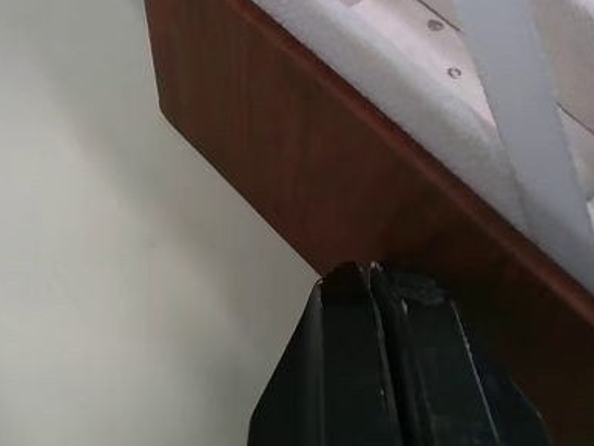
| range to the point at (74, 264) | 12.8 centimeters |
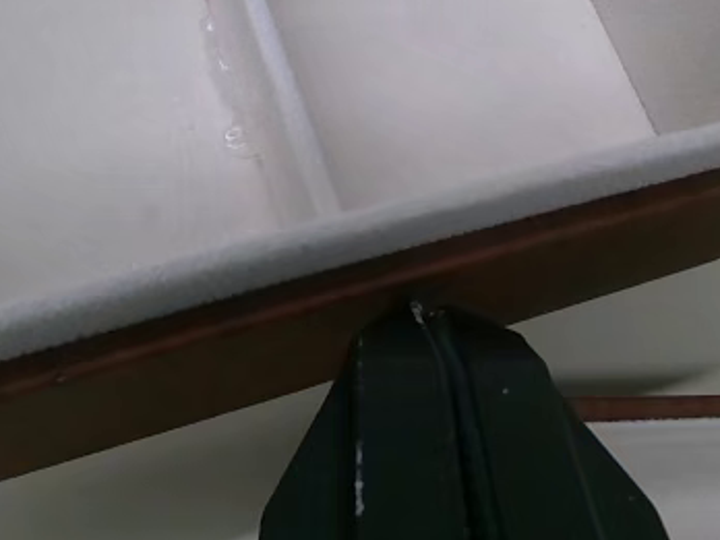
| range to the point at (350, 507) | 6.2 centimeters |
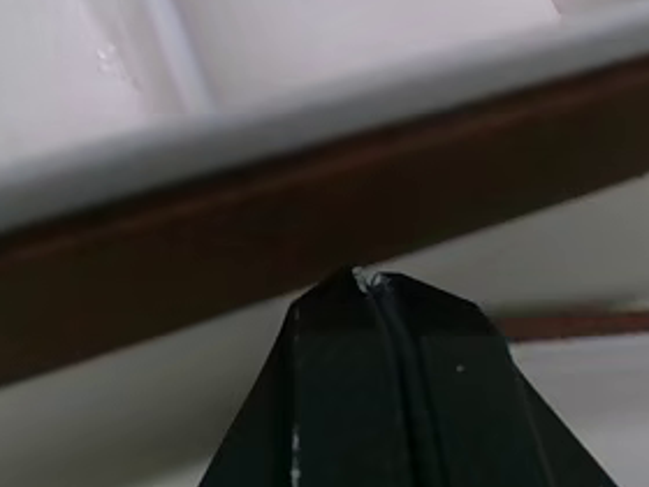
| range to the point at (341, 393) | 6.9 centimeters |
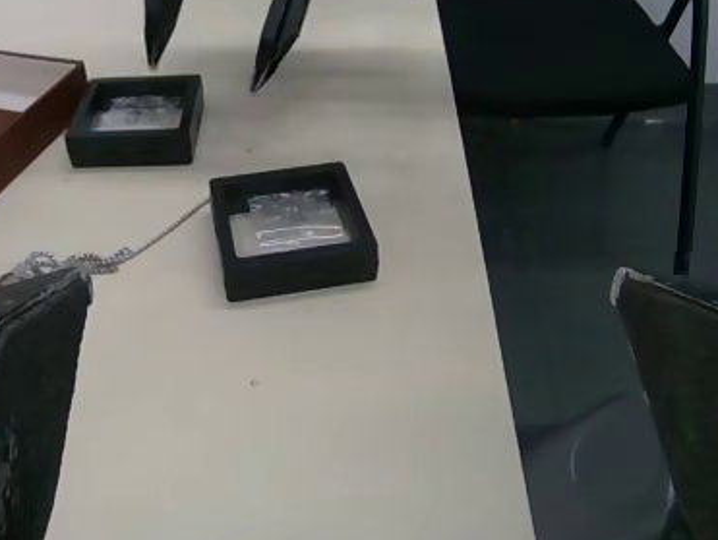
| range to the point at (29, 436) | 7.7 centimeters |
